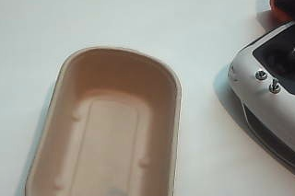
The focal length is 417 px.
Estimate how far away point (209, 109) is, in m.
0.442
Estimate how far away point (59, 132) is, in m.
0.374
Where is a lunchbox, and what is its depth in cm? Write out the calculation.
Pixel: (175, 117)
Edges: (33, 149), (175, 162)
Span in pixels = sqrt((175 - 33)^2 + (162 - 149)^2) = 143 px
Real span ≈ 11.6 cm
Distance = focal length * real span / span in pixels = 417 * 11.6 / 143 = 33.8 cm
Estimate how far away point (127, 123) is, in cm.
41.2
